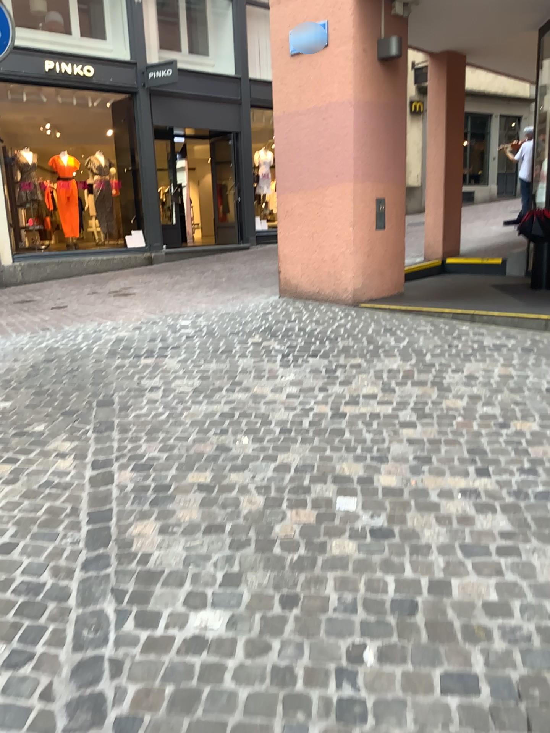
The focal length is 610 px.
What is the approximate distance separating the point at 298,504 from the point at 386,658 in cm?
88

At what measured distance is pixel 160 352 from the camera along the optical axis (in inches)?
186

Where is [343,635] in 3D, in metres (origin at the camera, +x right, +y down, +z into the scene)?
(0.22, 0.87, 1.89)

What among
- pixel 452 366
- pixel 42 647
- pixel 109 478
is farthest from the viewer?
pixel 452 366

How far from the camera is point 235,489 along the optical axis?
2.75m

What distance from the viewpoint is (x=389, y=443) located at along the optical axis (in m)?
3.08

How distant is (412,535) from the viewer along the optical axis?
2346mm

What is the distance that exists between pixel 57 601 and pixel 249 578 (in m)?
0.67

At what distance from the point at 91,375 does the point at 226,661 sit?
2.85 m

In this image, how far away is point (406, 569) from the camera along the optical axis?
2162mm

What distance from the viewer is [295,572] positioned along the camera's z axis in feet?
7.18

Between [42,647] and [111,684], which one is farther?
[42,647]

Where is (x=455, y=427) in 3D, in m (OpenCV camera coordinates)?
(0.97, 0.36, 3.22)

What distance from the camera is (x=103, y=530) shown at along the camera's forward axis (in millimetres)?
2514

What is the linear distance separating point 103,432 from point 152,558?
1221mm

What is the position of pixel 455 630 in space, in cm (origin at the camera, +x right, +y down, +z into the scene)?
(57, 85, 188)

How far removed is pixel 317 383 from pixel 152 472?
136cm

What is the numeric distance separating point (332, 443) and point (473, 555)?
1.04 m

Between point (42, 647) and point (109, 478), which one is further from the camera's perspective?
point (109, 478)

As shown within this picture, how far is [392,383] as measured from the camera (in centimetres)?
385

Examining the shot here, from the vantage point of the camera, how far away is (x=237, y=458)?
119 inches

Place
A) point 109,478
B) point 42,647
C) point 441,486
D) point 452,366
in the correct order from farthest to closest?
point 452,366 > point 109,478 > point 441,486 > point 42,647
